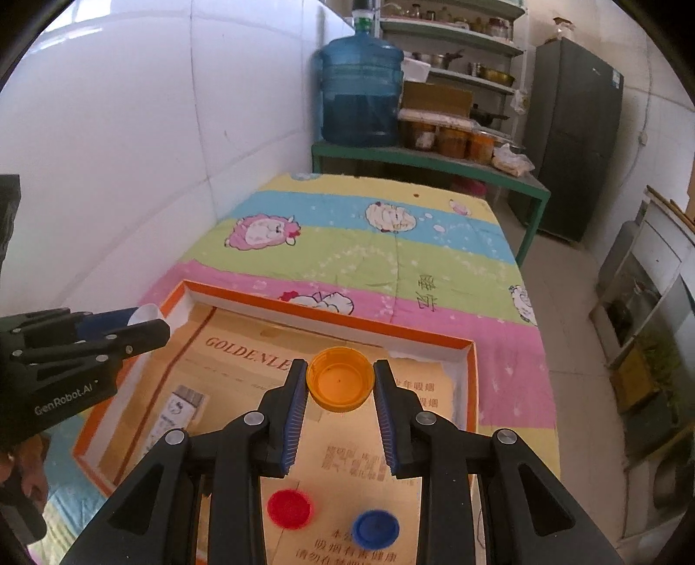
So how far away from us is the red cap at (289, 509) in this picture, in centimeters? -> 13.5 centimeters
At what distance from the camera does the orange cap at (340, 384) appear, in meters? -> 0.119 meters
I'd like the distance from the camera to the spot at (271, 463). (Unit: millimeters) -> 61 millimeters
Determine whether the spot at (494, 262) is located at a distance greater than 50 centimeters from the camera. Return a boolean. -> false
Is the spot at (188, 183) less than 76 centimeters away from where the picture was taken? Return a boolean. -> true
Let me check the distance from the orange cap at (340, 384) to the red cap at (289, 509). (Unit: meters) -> 0.108 meters
